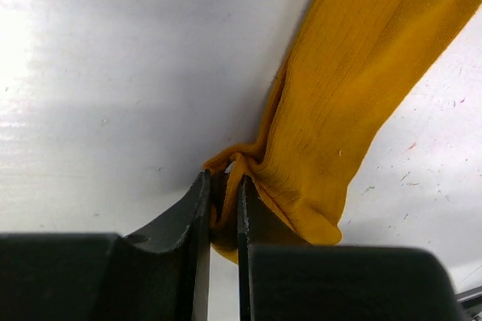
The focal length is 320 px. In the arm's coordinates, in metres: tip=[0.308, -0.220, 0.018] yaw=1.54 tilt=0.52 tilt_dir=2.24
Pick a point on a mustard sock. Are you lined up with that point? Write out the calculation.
Mustard sock: at (390, 7)
Where the gripper would land: (228, 181)
Offset right in the image ≈ 0.077 m
Offset up in the image ≈ 0.072 m
Image right, in the arm's axes = (cos(yaw), sin(yaw)) = (cos(1.54), sin(1.54)) = (0.031, 1.000)
Image up, in the arm's axes = (-sin(yaw), cos(yaw)) = (-1.000, 0.031)
Move = offset right × image right + offset up × image up = 0.077 × (0.031, 1.000) + 0.072 × (-1.000, 0.031) = (-0.070, 0.079) m
New position = tip + move = (0.308, -0.220) + (-0.070, 0.079) = (0.238, -0.141) m
Length of the move = √((-0.070)² + 0.079²) = 0.106 m
Lined up (within 0.02 m)? 0.106 ≥ 0.02, so no
